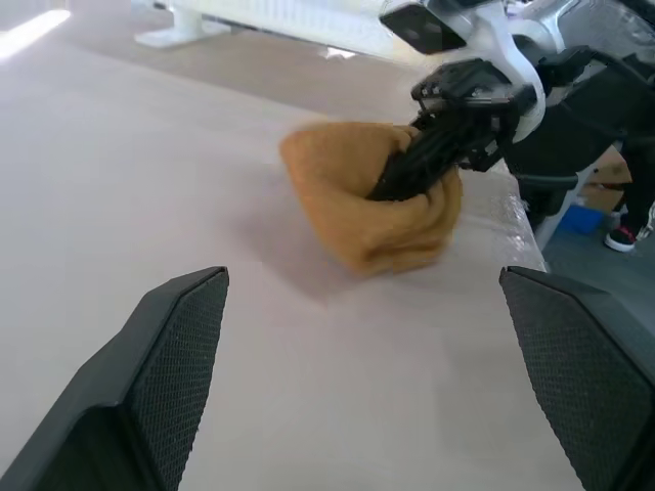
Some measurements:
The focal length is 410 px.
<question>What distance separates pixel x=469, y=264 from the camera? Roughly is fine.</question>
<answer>around 23 cm</answer>
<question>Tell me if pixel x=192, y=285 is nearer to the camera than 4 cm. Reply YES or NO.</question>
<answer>NO</answer>
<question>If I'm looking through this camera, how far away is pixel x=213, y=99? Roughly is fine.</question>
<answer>around 37 cm</answer>
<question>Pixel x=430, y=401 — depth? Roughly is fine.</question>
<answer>around 16 cm</answer>
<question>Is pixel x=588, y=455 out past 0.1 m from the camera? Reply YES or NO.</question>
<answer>NO</answer>
